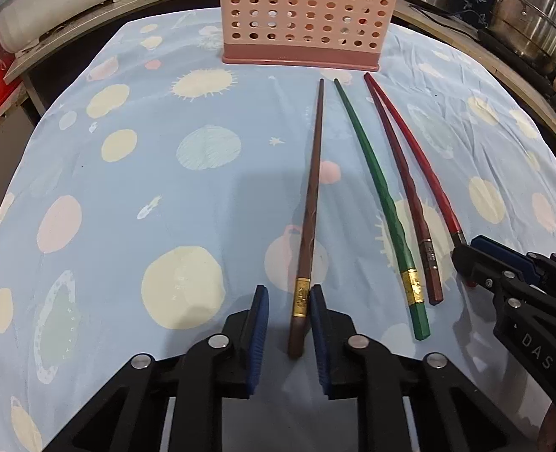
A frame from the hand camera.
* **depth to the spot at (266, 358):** 11.3 cm.
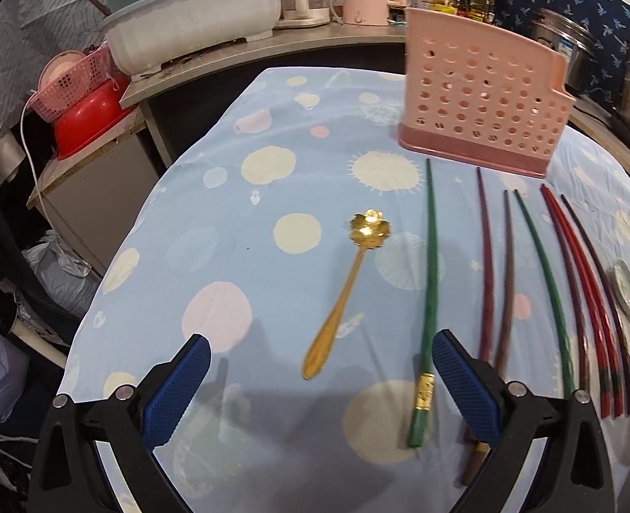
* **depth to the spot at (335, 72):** 37.8 cm.
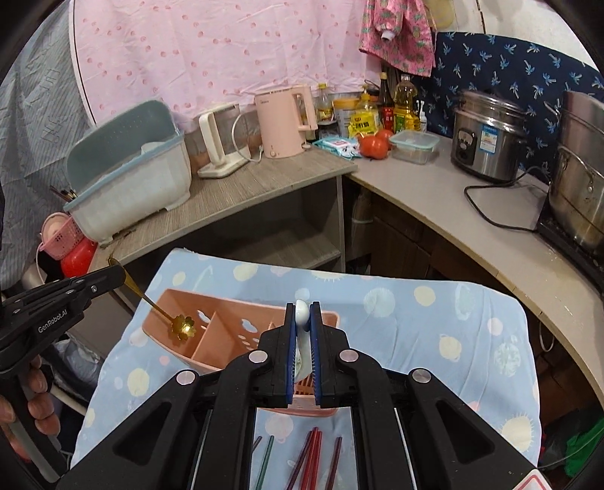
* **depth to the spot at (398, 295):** 32.0 cm.
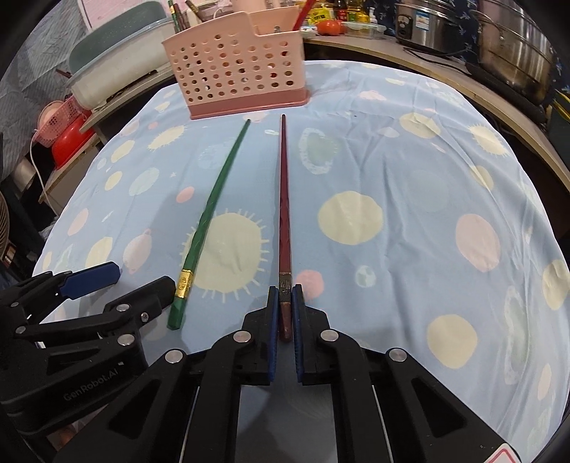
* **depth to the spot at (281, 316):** 11.2 cm.
